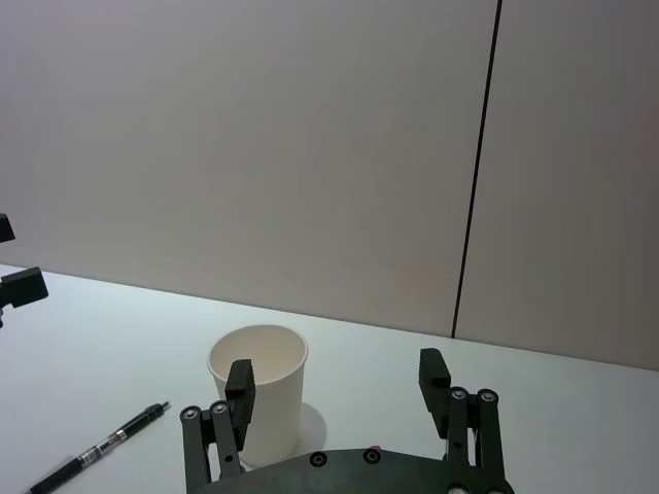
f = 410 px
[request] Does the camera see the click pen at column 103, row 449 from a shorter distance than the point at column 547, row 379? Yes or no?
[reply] Yes
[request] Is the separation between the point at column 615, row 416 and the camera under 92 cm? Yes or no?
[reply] Yes
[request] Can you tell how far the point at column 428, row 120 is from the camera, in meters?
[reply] 0.537 m
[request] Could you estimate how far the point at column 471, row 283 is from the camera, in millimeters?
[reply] 611 mm
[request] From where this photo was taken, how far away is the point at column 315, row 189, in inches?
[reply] 24.1 in
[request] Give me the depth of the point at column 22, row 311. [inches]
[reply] 25.6 in
